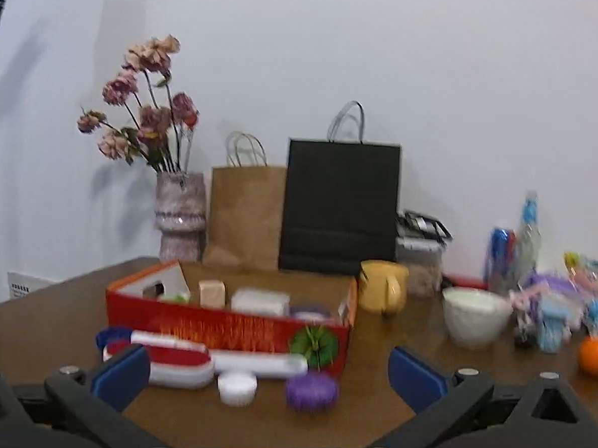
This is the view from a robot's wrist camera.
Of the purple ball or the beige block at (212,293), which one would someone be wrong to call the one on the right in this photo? The beige block
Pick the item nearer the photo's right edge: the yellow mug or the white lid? The yellow mug
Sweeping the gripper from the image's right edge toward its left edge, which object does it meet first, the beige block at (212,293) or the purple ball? The purple ball
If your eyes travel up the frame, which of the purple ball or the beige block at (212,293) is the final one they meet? The beige block
